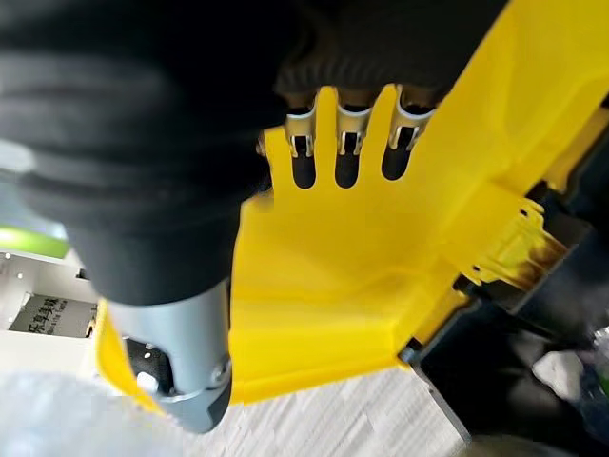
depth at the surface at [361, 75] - 6.7 cm
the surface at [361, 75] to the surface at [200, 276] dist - 5.8 cm
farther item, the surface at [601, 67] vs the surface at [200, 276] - The surface at [601, 67]
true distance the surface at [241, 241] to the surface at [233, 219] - 13.5 cm
